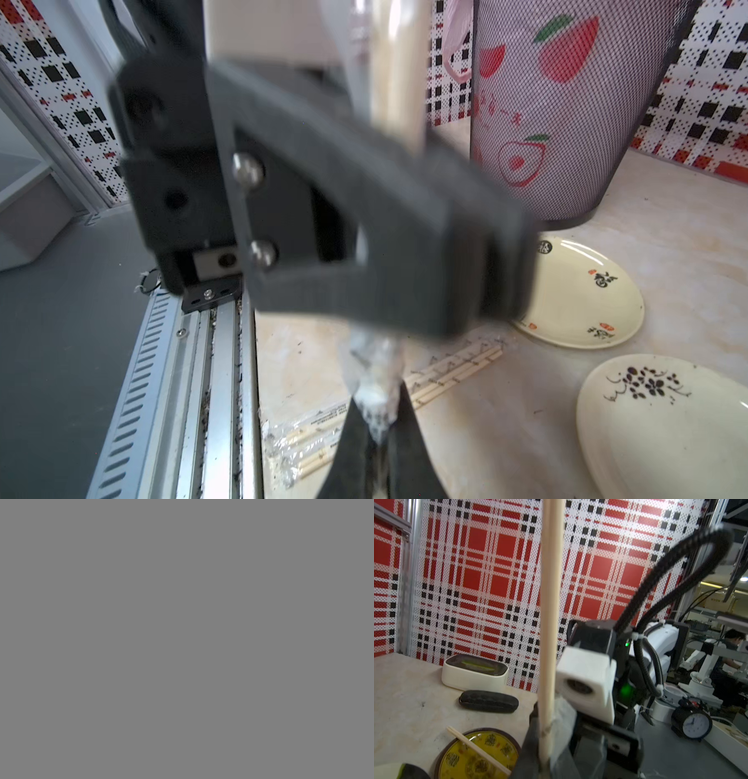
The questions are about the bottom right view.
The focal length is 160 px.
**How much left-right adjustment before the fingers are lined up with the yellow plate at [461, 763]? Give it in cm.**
Looks like 14.8cm left.

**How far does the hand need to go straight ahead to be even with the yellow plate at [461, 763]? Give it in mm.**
Roughly 97mm ahead of the tips.

